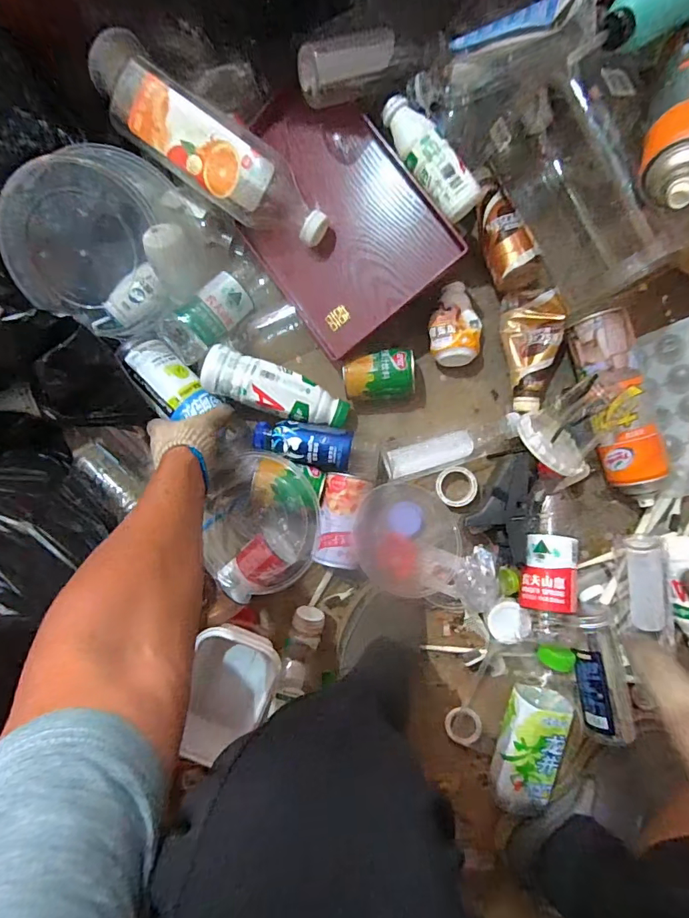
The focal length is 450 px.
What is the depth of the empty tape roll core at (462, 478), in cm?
63.9
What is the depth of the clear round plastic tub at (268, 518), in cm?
62.8
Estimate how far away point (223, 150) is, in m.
0.52
